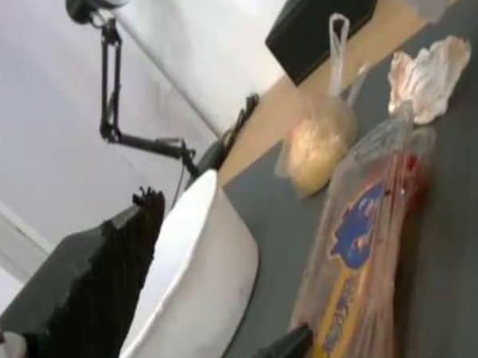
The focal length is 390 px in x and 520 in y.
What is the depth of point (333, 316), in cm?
27.0
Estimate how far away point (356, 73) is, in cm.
54.6
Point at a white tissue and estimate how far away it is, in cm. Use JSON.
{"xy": [424, 81], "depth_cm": 35.2}
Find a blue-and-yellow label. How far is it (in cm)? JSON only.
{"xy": [353, 235], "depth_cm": 29.7}
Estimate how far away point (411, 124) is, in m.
0.339
